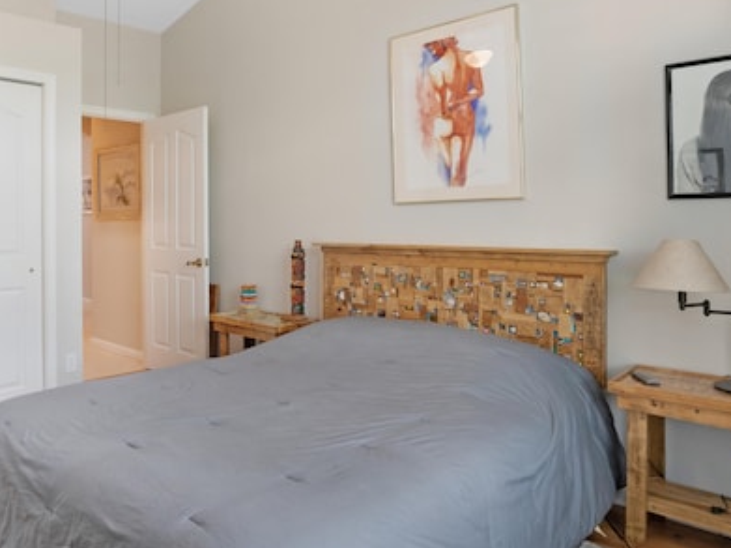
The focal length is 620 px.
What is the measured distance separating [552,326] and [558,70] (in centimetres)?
116

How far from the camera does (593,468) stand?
8.06ft

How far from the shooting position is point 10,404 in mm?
2021

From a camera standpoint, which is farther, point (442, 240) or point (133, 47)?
point (133, 47)

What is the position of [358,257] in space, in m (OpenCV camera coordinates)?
(-0.05, -0.10, 3.55)

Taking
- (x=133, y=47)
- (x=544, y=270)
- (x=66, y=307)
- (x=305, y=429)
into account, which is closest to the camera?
(x=305, y=429)

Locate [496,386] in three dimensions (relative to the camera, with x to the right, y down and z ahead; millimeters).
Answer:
(461, 402, 2374)

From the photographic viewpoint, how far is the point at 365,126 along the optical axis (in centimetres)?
360

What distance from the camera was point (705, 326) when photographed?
2696 millimetres

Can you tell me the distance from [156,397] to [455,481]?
1.09m

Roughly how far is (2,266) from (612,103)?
331 centimetres

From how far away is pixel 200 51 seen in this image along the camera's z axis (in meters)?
4.51

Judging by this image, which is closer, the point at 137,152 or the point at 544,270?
the point at 544,270

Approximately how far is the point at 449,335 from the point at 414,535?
4.59ft

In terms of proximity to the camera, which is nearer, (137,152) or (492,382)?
(492,382)

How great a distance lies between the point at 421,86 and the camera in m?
3.32

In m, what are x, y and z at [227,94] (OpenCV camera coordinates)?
(-1.01, -1.31, 4.35)

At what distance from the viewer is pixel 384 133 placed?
3.52 meters

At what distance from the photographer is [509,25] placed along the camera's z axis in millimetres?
3003

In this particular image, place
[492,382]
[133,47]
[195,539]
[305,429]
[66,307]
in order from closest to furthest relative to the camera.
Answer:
1. [195,539]
2. [305,429]
3. [492,382]
4. [66,307]
5. [133,47]

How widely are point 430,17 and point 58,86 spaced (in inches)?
89.8

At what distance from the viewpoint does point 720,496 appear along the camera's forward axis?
2693 mm

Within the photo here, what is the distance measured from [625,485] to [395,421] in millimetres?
1265
